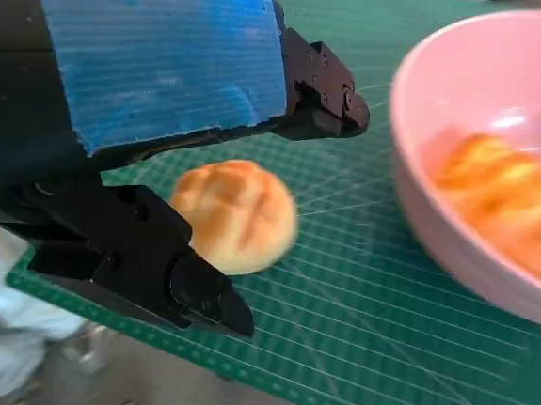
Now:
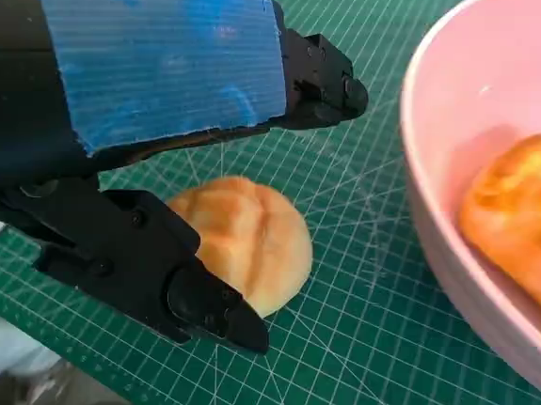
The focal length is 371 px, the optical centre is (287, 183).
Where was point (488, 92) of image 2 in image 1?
[442, 103]
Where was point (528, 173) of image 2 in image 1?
[473, 161]
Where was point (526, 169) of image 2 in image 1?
[472, 158]
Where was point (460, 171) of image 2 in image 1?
[424, 163]
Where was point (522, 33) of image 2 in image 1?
[464, 60]
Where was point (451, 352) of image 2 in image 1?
[426, 296]
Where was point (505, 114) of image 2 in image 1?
[454, 119]
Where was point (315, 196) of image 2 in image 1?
[313, 188]
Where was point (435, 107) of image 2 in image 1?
[406, 115]
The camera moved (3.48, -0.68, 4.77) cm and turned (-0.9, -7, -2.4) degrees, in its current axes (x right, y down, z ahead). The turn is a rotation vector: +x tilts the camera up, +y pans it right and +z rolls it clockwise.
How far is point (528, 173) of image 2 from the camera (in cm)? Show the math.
In image 1: (473, 161)
Lens distortion: small
With the camera's turn undone = (473, 161) rotated by (0.9, 7, 2.4) degrees = (535, 163)
Disparity in y = 163 − 173 = -10 px
Pixels from centre = 163 − 183 = -20 px
Depth = (focal length × move down − pixels from centre × move ahead) ÷ disparity = (371 × (-0.68) − (-20) × 4.77) ÷ (-10) = (-252.28 − (-95.4)) ÷ (-10) = -156.88 ÷ (-10) = 15.7 cm
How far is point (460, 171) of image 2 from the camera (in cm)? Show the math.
In image 1: (424, 163)
Lens distortion: small
With the camera's turn undone = (424, 163) rotated by (0.9, 7, 2.4) degrees = (479, 163)
Disparity in x = 479 − 460 = 19 px
Pixels from centre = 479 − 287 = 192 px
Depth = (focal length × move right − pixels from centre × move ahead) ÷ disparity = (371 × 3.48 − 192 × 4.77) ÷ 19 = (1291.08 − 915.84) ÷ 19 = 375.24 ÷ 19 = 19.7 cm
